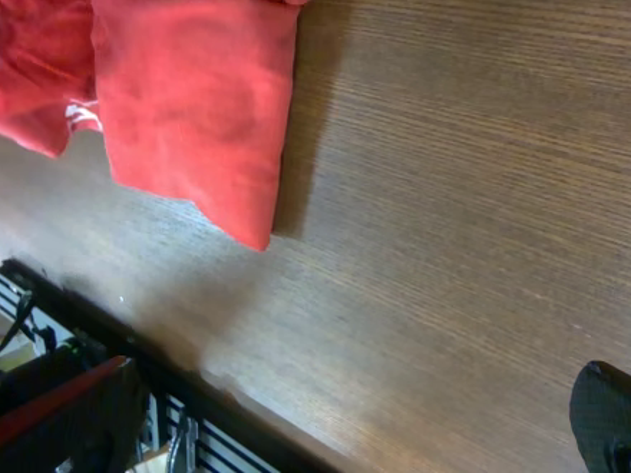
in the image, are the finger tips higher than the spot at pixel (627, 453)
yes
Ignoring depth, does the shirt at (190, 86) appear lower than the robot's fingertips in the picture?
no
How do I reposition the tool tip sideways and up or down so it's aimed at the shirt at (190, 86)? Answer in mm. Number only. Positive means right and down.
(-92, -30)
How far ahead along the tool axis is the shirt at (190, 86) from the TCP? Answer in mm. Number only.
185
